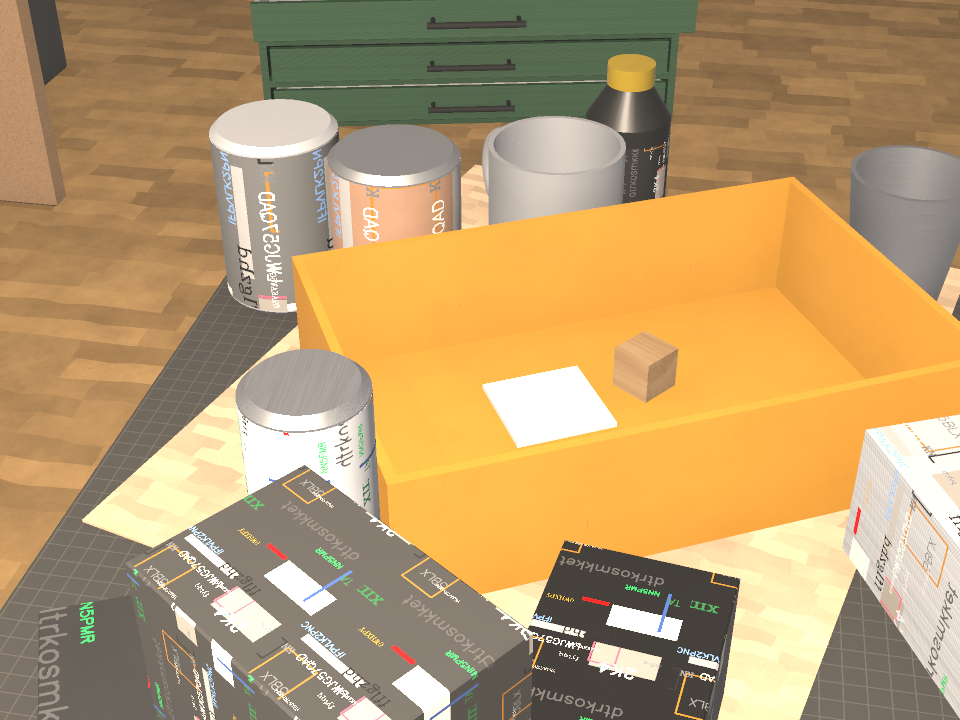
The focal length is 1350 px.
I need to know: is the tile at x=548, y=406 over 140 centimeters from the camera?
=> No.
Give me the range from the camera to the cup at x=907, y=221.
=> 75.8 centimeters.
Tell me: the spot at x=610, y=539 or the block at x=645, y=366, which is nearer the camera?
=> The spot at x=610, y=539.
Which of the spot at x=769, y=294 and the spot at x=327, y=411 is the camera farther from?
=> The spot at x=769, y=294.
